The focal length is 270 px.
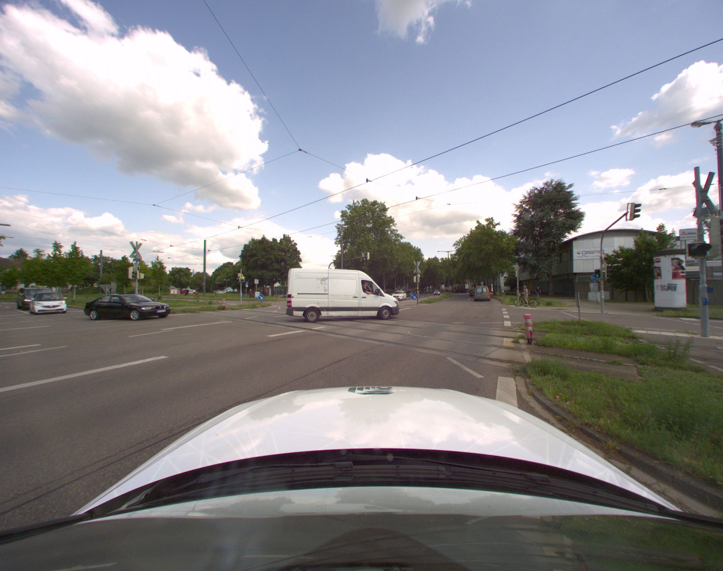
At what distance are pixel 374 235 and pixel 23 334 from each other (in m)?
43.2

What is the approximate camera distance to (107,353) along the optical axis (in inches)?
254

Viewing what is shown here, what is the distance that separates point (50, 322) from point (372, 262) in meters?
42.5

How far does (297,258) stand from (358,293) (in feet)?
153

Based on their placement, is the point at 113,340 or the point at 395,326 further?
the point at 395,326

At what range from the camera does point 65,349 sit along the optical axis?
23.0 feet

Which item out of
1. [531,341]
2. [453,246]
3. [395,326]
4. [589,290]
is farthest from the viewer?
[453,246]

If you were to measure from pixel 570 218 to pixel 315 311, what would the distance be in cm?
4504

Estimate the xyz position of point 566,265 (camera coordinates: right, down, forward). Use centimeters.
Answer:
(3170, -289, 4296)

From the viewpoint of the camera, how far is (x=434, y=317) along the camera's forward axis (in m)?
14.4

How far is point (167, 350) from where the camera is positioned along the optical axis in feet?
22.0

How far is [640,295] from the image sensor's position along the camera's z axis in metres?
29.9

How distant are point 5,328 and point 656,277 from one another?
3694 cm

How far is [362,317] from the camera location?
14789 millimetres

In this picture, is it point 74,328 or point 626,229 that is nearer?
point 74,328

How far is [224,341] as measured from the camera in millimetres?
7753

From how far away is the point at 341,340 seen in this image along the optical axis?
26.5 feet

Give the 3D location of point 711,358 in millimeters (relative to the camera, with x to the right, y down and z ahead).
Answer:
(7414, 1581, 5820)

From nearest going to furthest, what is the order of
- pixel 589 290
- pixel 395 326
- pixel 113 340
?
1. pixel 113 340
2. pixel 395 326
3. pixel 589 290

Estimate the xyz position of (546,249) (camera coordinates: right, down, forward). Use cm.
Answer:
(2666, -511, 4012)

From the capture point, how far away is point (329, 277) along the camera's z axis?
13.1 meters

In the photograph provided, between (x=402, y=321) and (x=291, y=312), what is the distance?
5248mm
